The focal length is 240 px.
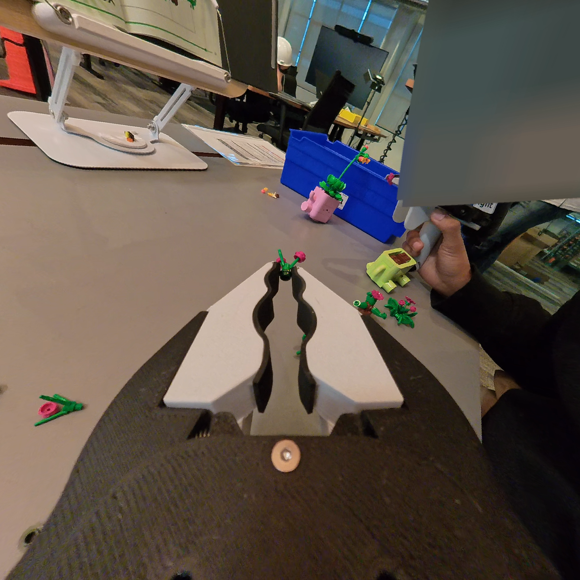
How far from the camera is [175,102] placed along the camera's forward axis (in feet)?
1.29

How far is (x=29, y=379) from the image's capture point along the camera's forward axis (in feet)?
0.45

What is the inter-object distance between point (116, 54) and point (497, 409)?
564 millimetres

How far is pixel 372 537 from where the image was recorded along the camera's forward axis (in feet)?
0.13

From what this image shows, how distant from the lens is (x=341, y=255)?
391mm

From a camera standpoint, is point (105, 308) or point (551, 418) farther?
point (551, 418)

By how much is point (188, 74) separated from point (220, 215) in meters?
0.18

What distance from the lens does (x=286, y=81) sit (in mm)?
3227

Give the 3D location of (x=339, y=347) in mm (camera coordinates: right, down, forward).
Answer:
(16, 19, 80)

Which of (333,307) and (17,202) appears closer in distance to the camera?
(333,307)

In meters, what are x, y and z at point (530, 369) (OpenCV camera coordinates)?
(0.339, 0.113, 0.344)

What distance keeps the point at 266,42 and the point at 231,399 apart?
56.1 centimetres

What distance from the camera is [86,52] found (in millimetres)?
246

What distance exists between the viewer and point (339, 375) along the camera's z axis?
2.81 inches

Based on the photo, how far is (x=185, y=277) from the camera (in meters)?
0.23

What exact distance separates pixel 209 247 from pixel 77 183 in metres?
0.17

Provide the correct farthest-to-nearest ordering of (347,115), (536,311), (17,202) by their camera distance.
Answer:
(347,115) → (536,311) → (17,202)
